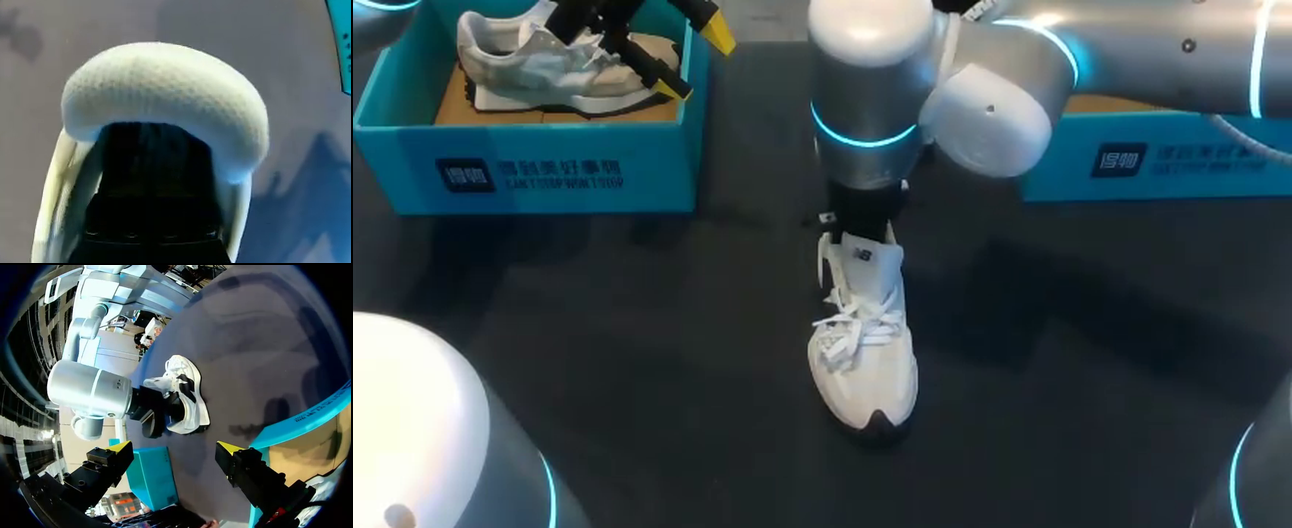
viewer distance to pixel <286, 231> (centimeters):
16.7
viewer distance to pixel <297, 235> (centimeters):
17.0
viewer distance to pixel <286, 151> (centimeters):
16.5
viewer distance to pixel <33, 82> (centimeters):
13.1
